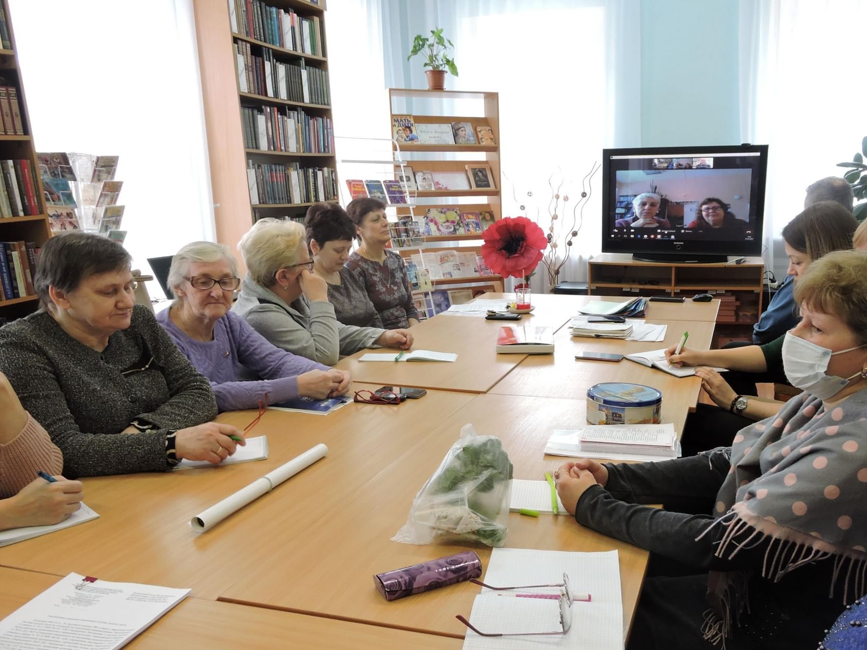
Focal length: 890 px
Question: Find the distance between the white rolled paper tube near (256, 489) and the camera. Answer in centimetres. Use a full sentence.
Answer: The estimated depth of the white rolled paper tube near (256, 489) from the camera is 166.8 cm.

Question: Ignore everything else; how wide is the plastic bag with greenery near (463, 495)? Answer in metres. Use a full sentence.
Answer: The estimated width of the plastic bag with greenery near (463, 495) is 0.218 m.

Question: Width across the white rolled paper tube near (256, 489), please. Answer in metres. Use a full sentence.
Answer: The estimated width of the white rolled paper tube near (256, 489) is 0.032 m.

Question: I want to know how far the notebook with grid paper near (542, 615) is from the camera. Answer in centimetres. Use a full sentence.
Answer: The range from the camera to the notebook with grid paper near (542, 615) is 129.0 cm.

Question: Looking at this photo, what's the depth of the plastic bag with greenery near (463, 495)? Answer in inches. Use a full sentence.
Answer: Along the camera's viewing axis, the plastic bag with greenery near (463, 495) is 58.8 in out.

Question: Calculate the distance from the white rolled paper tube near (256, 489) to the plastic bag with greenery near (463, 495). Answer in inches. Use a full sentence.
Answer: The actual distance between the white rolled paper tube near (256, 489) and the plastic bag with greenery near (463, 495) is close to 17.1 in.

